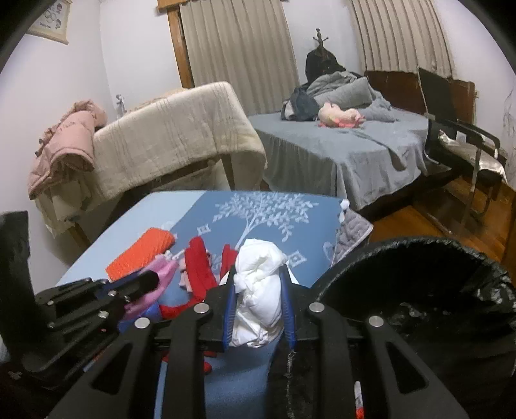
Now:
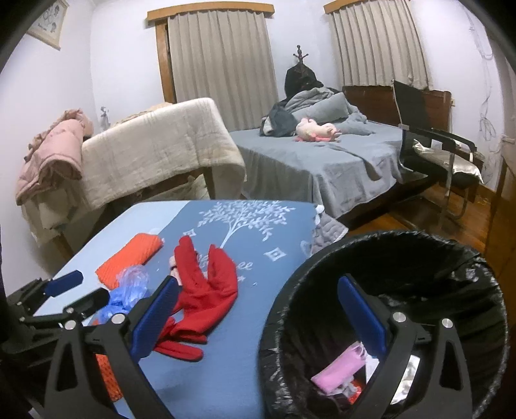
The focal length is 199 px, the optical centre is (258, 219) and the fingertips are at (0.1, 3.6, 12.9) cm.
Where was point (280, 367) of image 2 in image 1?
[289, 395]
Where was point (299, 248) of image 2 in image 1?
[322, 251]
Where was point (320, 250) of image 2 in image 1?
[344, 257]
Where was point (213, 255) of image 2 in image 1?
[227, 258]
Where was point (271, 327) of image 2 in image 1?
[284, 349]
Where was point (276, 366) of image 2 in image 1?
[285, 393]
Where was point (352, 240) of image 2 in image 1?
[379, 247]
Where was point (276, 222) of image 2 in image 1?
[297, 220]
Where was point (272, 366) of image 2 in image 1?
[282, 392]
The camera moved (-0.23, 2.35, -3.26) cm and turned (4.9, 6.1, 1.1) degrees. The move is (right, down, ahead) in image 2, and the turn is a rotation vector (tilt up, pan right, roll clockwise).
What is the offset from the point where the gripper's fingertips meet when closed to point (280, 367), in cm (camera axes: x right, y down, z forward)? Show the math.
Same point in image 1: (289, 395)
Lens distortion: too large to triangulate
Depth by eye ≈ 13.7 cm
Right of the camera ≈ 1.9 cm
Down from the camera ≈ 12.9 cm
Offset = (right, down, depth) - fingertips = (1.9, 12.9, 13.7) - (0.1, 3.6, 12.9) = (1.8, 9.3, 0.8) cm
Between the fingers? no
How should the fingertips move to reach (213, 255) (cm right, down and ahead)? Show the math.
Same point in image 1: (227, 258)
Lens distortion: small
Without the rotation = (227, 258) rotated by (-4.9, -6.1, -1.1) degrees = (205, 278)
Disparity in y = 278 - 255 = 23 px
Pixels from centre = 278 - 219 = 59 px
Depth = (focal length × move down - pixels from centre × move ahead) / disparity = (199 × 2.35 - 59 × (-3.26)) / 23 = (467.65 - (-192.34)) / 23 = 659.99 / 23 = 28.7 cm
Right of the camera ≈ -6.7 cm
Down from the camera ≈ 5.3 cm
Offset = (right, down, depth) - fingertips = (-6.7, 5.3, 28.7) - (0.1, 3.6, 12.9) = (-6.8, 1.7, 15.8) cm
Between the fingers? no
